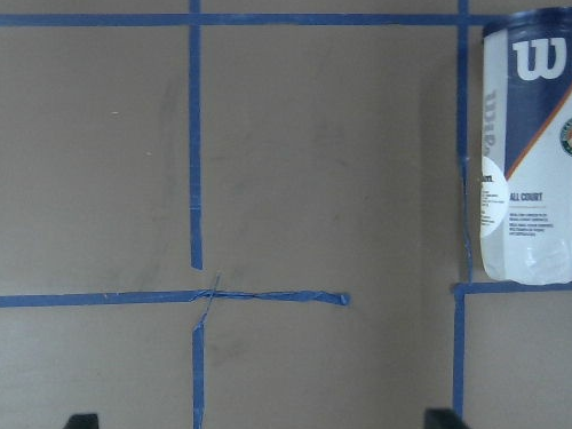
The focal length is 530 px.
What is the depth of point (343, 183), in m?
0.473
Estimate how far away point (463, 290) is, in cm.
48.6
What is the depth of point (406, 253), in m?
0.480
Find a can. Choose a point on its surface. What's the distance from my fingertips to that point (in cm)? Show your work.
Where the fingertips would meet: pixel (257, 422), depth ~ 16.0 cm
Can: pixel (532, 48), depth ~ 40.4 cm
Forward = object depth - fingertip depth = 40.4 - 16.0 = 24.4 cm
Right of the fingertips ~ 22.8 cm
Down from the fingertips ~ -19.7 cm
Total distance = sqrt(forward**2 + right**2 + down**2) = sqrt(24.4**2 + 22.8**2 + (-19.7)**2) = 38.8 cm
